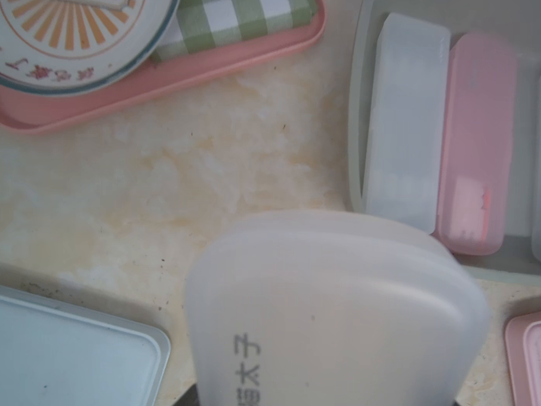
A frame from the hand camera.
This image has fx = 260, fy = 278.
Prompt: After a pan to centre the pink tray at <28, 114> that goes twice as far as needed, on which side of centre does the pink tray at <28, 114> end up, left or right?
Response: Right

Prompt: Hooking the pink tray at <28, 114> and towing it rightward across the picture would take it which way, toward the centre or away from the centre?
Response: Toward the centre

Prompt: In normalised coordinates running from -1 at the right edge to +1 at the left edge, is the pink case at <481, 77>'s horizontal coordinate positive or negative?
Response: Negative

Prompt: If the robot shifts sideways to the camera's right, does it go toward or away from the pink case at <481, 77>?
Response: Toward

